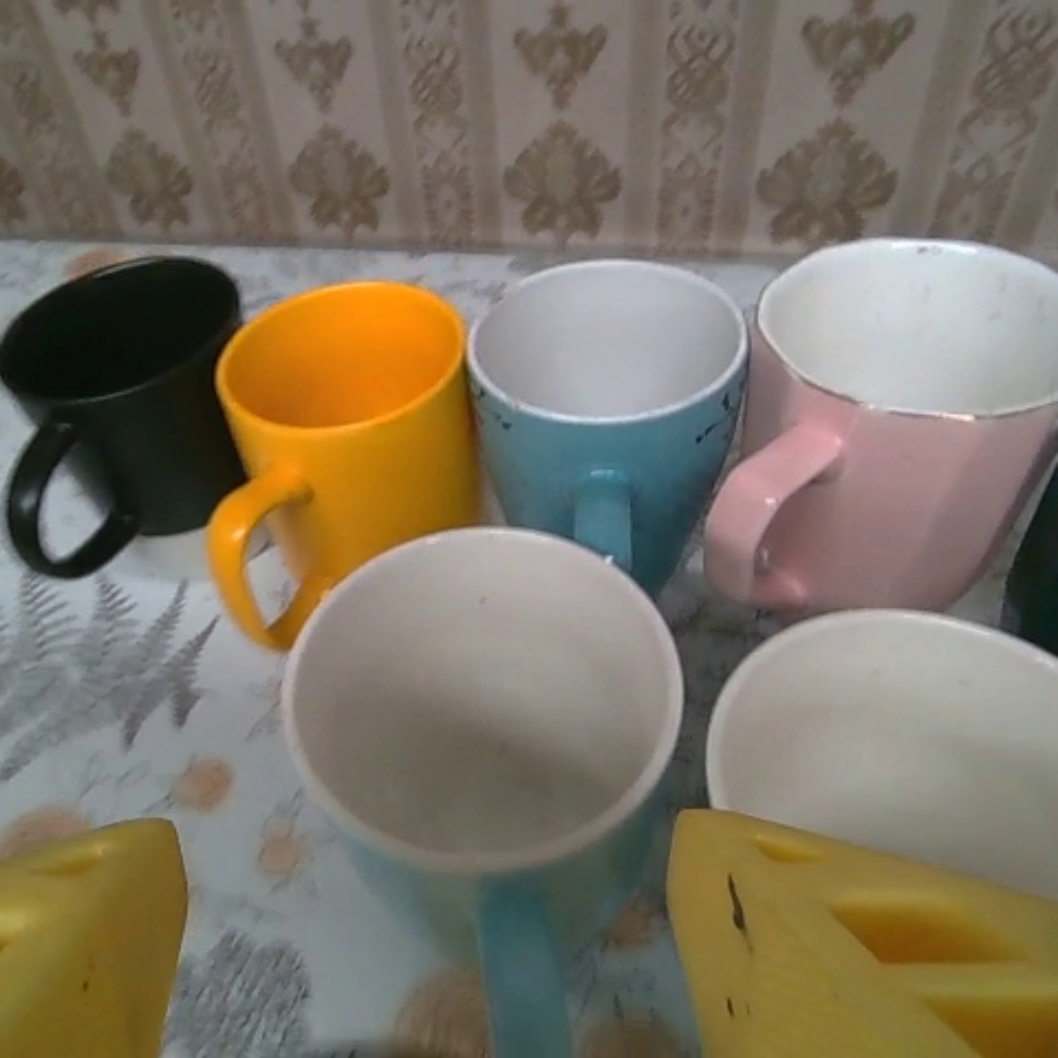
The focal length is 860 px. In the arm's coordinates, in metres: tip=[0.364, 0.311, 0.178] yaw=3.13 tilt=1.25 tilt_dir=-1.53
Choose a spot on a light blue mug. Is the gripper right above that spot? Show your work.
Light blue mug: pixel (609, 364)
Going straight down, the gripper lands at: (488, 1040)
Gap right in the image: about 0.054 m
Gap up in the image: about 0.202 m
Image right, in the arm's axes = (cos(yaw), sin(yaw)) = (cos(3.13), sin(3.13)) = (-1.000, 0.012)
Image up, in the arm's axes = (-sin(yaw), cos(yaw)) = (-0.012, -1.000)
Move = gap right * image right + gap up * image up = 0.054 * (-1.000, 0.012) + 0.202 * (-0.012, -1.000) = (-0.056, -0.201) m
New position = tip + move = (0.364, 0.311) + (-0.056, -0.201) = (0.308, 0.110) m
Length of the move = sqrt((-0.056)^2 + (-0.201)^2) = 0.209 m
Lined up (within 0.02 m)? 0.209 >= 0.02, so no
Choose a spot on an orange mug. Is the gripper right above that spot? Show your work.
Orange mug: pixel (344, 395)
Going straight down, the gripper lands at: (488, 1040)
Gap right in the image: about -0.040 m
Gap up in the image: about 0.221 m
Image right, in the arm's axes = (cos(yaw), sin(yaw)) = (cos(3.13), sin(3.13)) = (-1.000, 0.012)
Image up, in the arm's axes = (-sin(yaw), cos(yaw)) = (-0.012, -1.000)
Move = gap right * image right + gap up * image up = -0.040 * (-1.000, 0.012) + 0.221 * (-0.012, -1.000) = (0.037, -0.221) m
New position = tip + move = (0.364, 0.311) + (0.037, -0.221) = (0.401, 0.090) m
Length of the move = sqrt(0.037^2 + (-0.221)^2) = 0.224 m
Lined up (within 0.02 m)? 0.224 >= 0.02, so no
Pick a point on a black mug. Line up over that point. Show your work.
Black mug: pixel (109, 358)
Going straight down, the gripper lands at: (488, 1040)
Gap right in the image: about -0.133 m
Gap up in the image: about 0.248 m
Image right, in the arm's axes = (cos(yaw), sin(yaw)) = (cos(3.13), sin(3.13)) = (-1.000, 0.012)
Image up, in the arm's axes = (-sin(yaw), cos(yaw)) = (-0.012, -1.000)
Move = gap right * image right + gap up * image up = -0.133 * (-1.000, 0.012) + 0.248 * (-0.012, -1.000) = (0.130, -0.250) m
New position = tip + move = (0.364, 0.311) + (0.130, -0.250) = (0.494, 0.061) m
Length of the move = sqrt(0.130^2 + (-0.250)^2) = 0.282 m
Already lined up (within 0.02 m)? 0.282 >= 0.02, so no
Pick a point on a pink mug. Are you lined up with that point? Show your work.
Pink mug: pixel (922, 369)
Going straight down, the gripper lands at: (488, 1040)
Gap right in the image: about 0.141 m
Gap up in the image: about 0.172 m
Image right, in the arm's axes = (cos(yaw), sin(yaw)) = (cos(3.13), sin(3.13)) = (-1.000, 0.012)
Image up, in the arm's axes = (-sin(yaw), cos(yaw)) = (-0.012, -1.000)
Move = gap right * image right + gap up * image up = 0.141 * (-1.000, 0.012) + 0.172 * (-0.012, -1.000) = (-0.143, -0.170) m
New position = tip + move = (0.364, 0.311) + (-0.143, -0.170) = (0.221, 0.141) m
Length of the move = sqrt((-0.143)^2 + (-0.170)^2) = 0.222 m
Lined up (within 0.02 m)? 0.222 >= 0.02, so no
